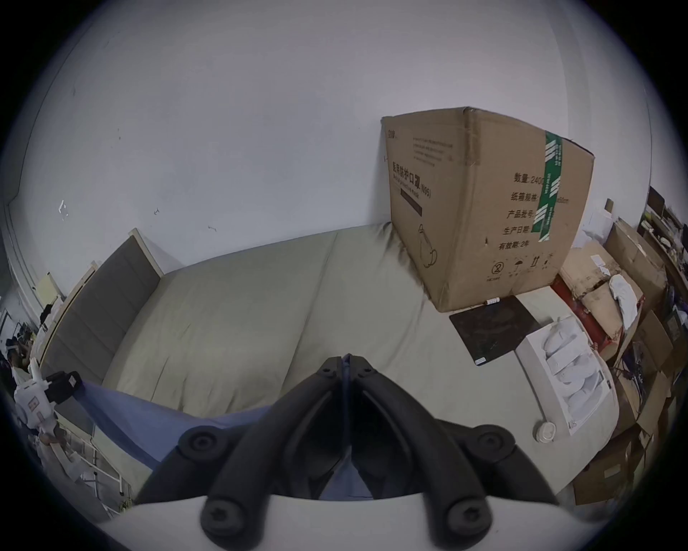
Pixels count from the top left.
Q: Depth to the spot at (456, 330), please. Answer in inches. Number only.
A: 18.4
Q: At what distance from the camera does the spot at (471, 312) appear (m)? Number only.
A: 0.499
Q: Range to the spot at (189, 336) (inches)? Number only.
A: 22.9
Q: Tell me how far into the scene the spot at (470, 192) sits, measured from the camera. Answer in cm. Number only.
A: 30.9
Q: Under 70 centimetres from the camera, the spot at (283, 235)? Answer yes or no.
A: no
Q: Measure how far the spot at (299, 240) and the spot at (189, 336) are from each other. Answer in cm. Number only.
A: 65.3
